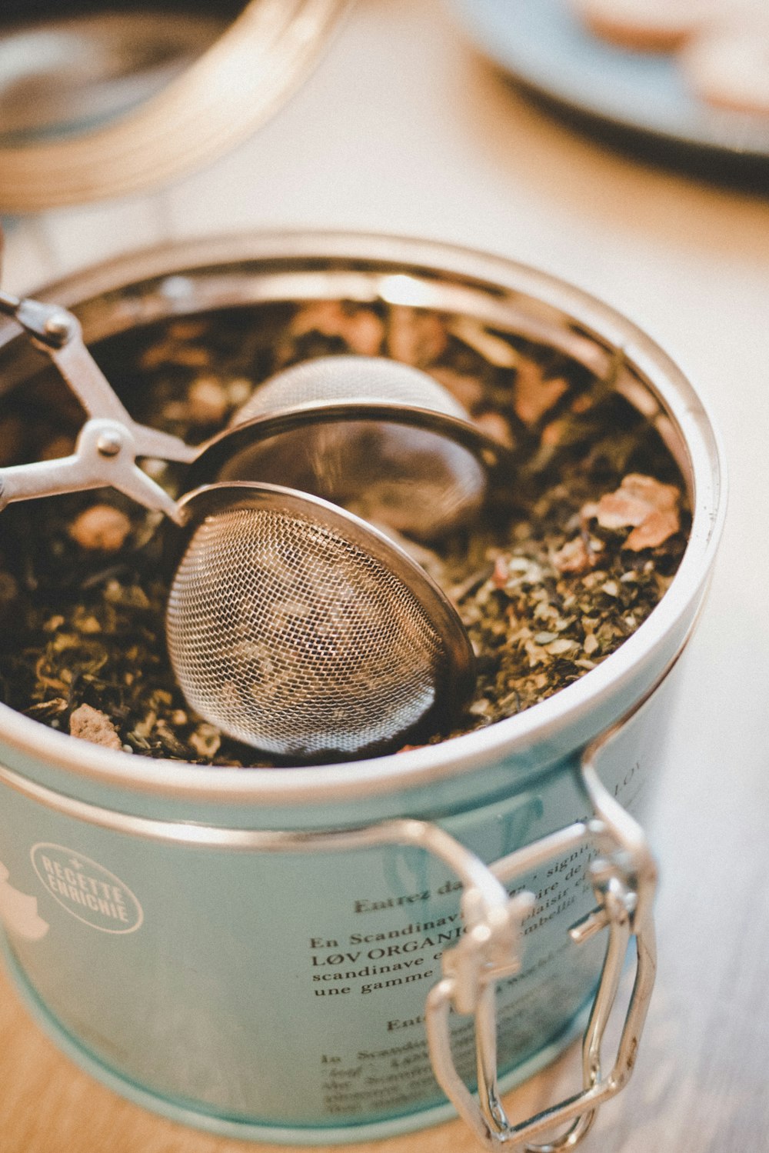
the mesh strainer ball at (362, 443) camera depth:
23.7 cm
the oval logo badge at (87, 889) tip-to-tip length:
1.8 cm
the mesh strainer ball at (362, 443) to the oval logo badge at (87, 889) dist:
8.5 cm
